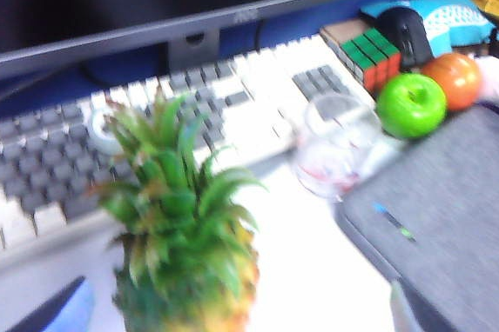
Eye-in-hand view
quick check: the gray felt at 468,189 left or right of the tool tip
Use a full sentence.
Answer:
Aligning the TCP with the gray felt at 468,189 requires a shift to the right.
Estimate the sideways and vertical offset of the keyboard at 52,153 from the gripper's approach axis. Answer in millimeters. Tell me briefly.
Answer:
Move the gripper 201 millimeters left and 123 millimeters down.
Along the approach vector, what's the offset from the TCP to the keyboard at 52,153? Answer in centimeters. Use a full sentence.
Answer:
In the gripper's forward direction, the gap from the tips to the keyboard at 52,153 measures 24.3 centimeters.
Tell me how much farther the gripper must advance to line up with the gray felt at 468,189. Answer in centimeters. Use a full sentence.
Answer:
Ignoring sideways offset, the gray felt at 468,189 is ahead of the fingertips along the tool axis by 28.1 centimeters.
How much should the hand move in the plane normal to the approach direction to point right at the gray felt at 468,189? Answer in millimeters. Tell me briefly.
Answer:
Go 214 millimeters right and 191 millimeters down.
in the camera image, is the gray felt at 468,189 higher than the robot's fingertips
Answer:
Yes.
